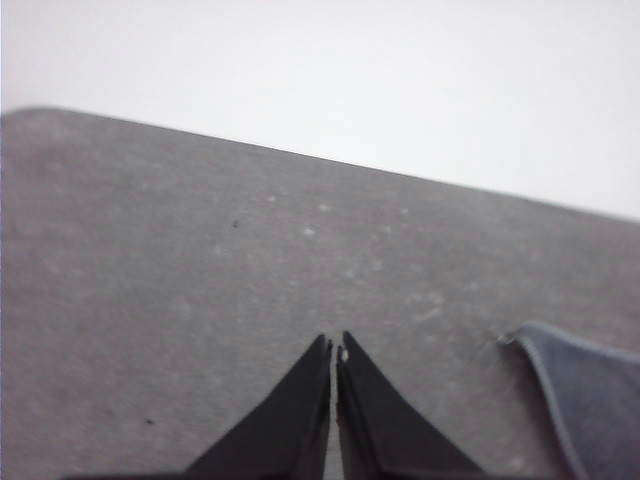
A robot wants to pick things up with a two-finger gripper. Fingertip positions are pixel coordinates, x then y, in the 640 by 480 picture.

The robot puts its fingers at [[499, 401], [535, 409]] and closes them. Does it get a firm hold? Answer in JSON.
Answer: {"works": false, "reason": "misses"}

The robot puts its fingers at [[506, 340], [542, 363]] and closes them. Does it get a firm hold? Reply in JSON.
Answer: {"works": true}

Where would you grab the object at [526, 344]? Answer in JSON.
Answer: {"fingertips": [[514, 362], [545, 369]]}

